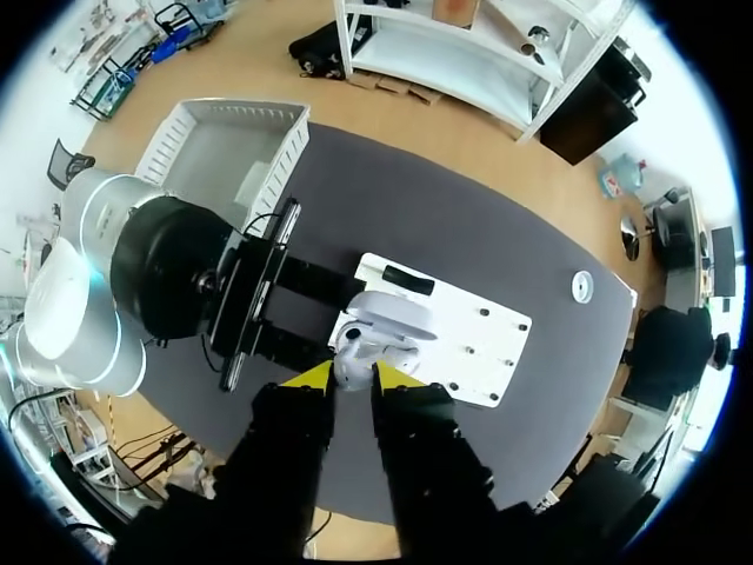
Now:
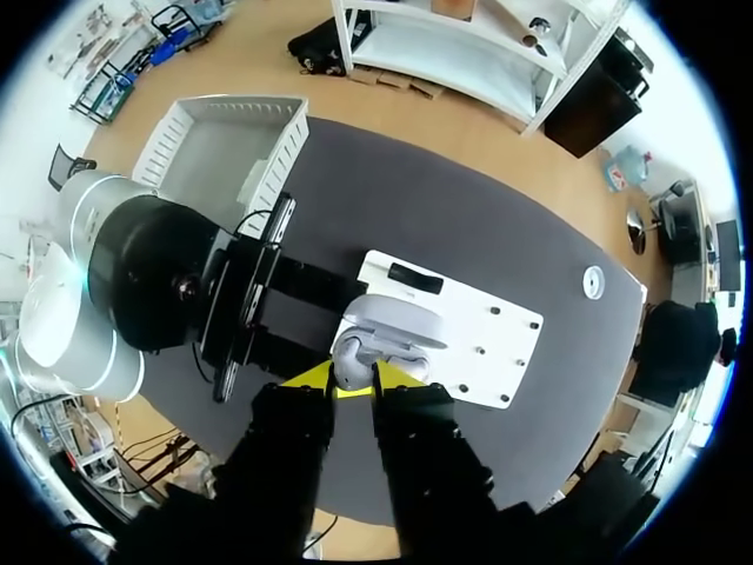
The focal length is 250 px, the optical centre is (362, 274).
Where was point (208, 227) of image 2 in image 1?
[224, 228]
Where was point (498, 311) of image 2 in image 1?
[487, 312]
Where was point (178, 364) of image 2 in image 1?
[180, 359]
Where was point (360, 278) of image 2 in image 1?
[357, 277]
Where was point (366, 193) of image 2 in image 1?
[363, 198]
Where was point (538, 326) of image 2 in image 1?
[526, 328]
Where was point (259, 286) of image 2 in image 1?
[266, 283]
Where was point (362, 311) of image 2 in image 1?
[363, 305]
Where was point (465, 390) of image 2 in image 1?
[455, 388]
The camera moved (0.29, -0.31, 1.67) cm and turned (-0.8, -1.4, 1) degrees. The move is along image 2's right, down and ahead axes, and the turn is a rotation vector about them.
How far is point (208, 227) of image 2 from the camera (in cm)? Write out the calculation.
Match in image 1: (224, 228)
Lens distortion: too large to triangulate
Estimated depth ≈ 10.1 cm
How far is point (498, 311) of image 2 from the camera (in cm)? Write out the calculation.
Match in image 1: (487, 312)
Lens distortion: too large to triangulate
Estimated depth ≈ 31.2 cm
